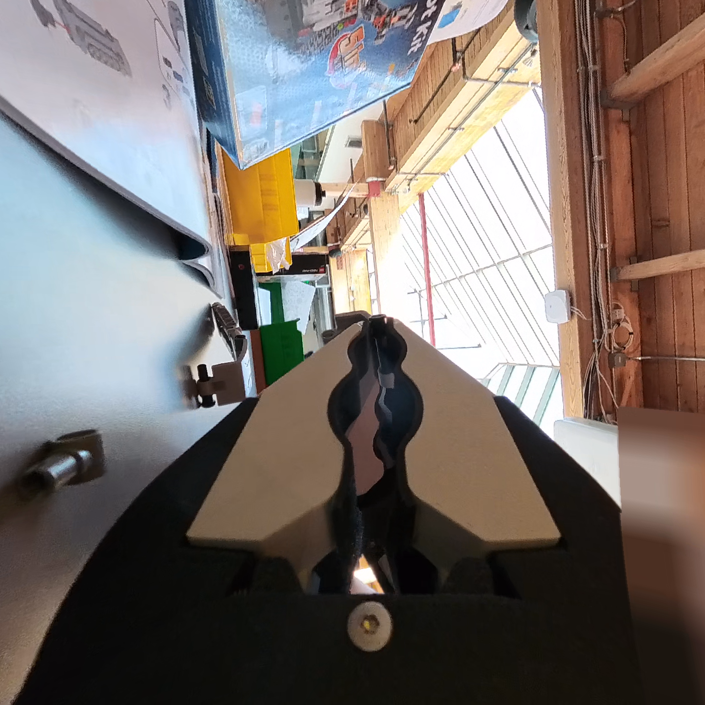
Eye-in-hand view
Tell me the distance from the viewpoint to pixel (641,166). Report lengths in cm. Pixel (641,166) sits about 268.9 cm away.
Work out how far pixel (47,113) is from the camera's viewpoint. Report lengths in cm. About 7.8 cm.
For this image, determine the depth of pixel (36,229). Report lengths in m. That's 0.075 m.
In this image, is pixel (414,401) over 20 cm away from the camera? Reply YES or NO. NO
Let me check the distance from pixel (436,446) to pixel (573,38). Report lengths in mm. About 3733 mm, straight-line.
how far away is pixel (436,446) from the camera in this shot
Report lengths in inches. It's about 3.2 in away.
